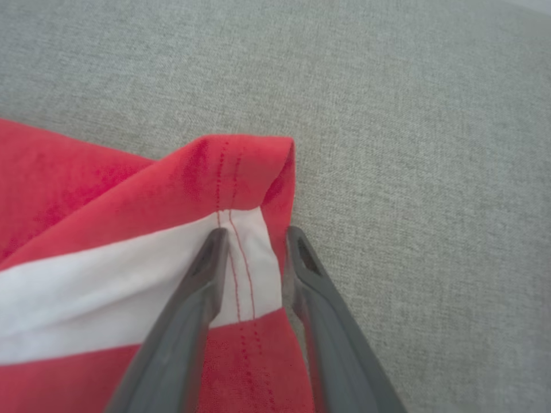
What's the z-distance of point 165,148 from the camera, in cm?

About 11.9 cm.

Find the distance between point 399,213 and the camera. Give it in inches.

About 4.7 in from the camera.

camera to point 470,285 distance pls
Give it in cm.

Estimated at 11.3 cm.

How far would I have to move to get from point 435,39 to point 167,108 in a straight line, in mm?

146 mm

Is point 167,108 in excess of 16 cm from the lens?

no

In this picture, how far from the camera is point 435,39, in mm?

Approximately 160 mm.

